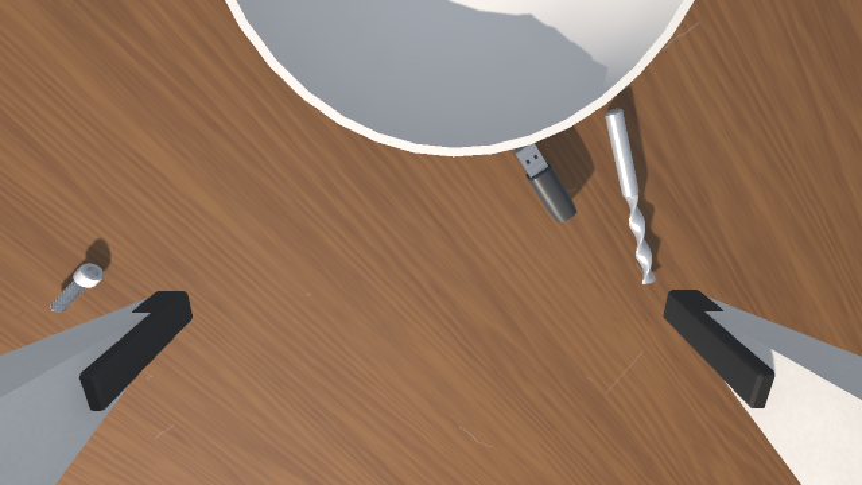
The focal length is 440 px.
By how much, and which way, is the plug off to the side of the gripper (centimetres)? Tell me briefly.
Answer:
I'd say 4.6 centimeters right.
Should the end effector go left or right so it's aligned with the drill bit? Tell me briefly.
Answer:
Looks like right.
Sideways move to line up with the bolt, please. (in centimetres) Tell me briefly.
Answer:
About 15.3 centimeters left.
